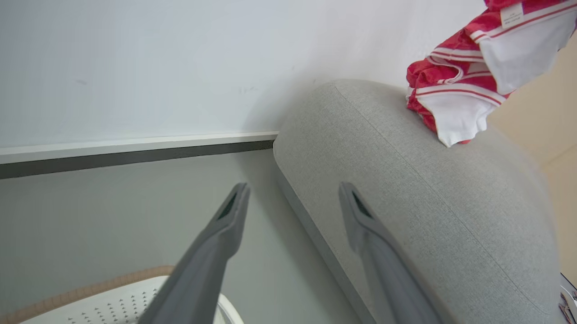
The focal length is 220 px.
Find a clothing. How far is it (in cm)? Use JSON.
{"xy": [455, 85], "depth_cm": 36.6}
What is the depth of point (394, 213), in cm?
34.3
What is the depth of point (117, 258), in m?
0.370
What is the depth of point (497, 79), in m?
0.320
